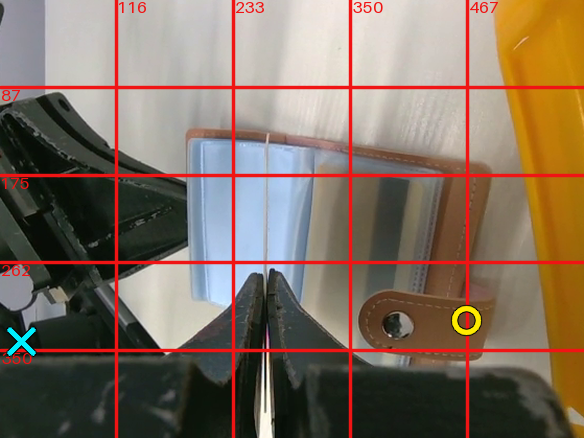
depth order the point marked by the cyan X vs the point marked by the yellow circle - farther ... The point marked by the cyan X.
